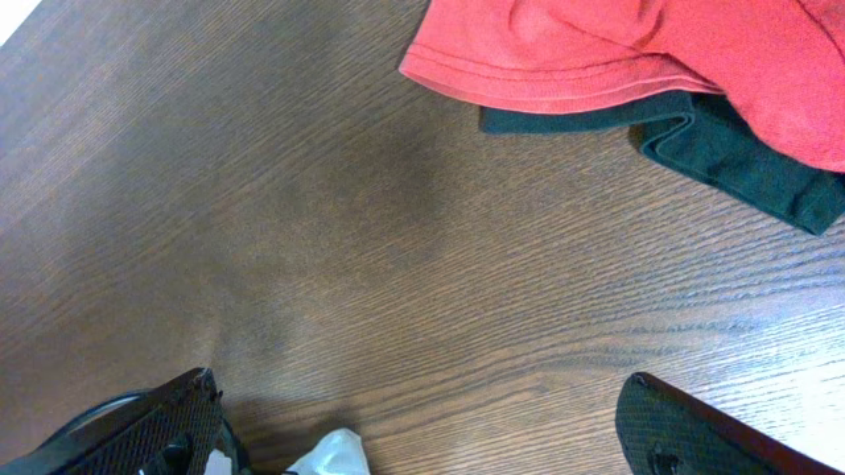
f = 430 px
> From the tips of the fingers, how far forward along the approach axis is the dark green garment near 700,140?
0.117 m
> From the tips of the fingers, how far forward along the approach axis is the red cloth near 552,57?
0.154 m
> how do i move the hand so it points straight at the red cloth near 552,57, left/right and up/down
0.064 m to the right, 0.064 m up
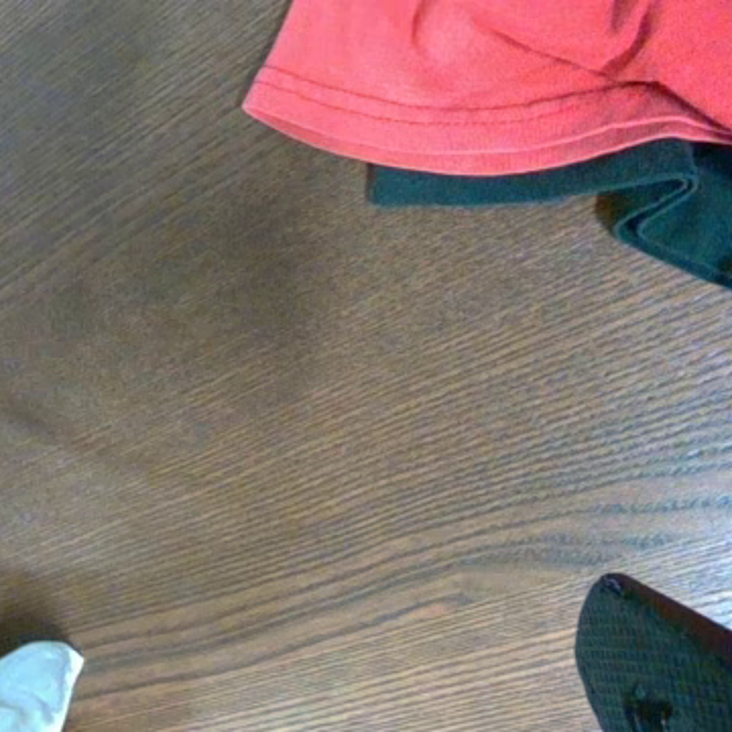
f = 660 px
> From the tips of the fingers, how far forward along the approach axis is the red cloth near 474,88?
0.154 m
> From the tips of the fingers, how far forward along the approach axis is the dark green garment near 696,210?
0.118 m
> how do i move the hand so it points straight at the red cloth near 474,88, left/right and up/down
0.063 m to the right, 0.064 m up
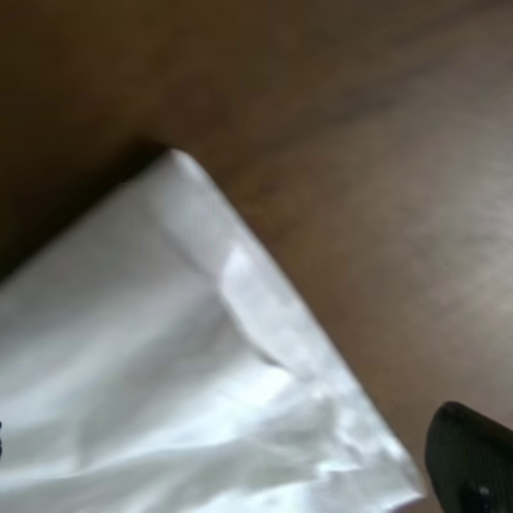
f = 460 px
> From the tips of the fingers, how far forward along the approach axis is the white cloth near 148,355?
0.067 m
